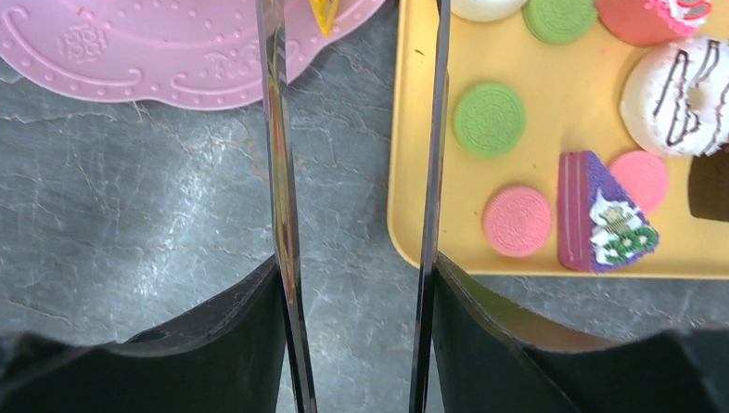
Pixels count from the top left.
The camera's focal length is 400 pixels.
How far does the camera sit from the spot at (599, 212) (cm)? The distance from the camera to the spot at (599, 212) is 22.3 cm.
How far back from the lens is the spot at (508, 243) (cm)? In camera coordinates, the spot at (508, 243) has a depth of 25.0 cm.
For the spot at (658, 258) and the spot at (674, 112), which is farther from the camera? Of the two, the spot at (658, 258) and the spot at (674, 112), the farther is the spot at (658, 258).
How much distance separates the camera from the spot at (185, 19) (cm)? The spot at (185, 19) has a depth from the camera of 22.0 cm.
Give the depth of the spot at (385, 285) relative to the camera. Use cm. The range from the camera to the spot at (385, 285) is 25.6 cm.
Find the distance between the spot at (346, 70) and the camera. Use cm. The spot at (346, 70) lies at roughly 23.7 cm from the camera.
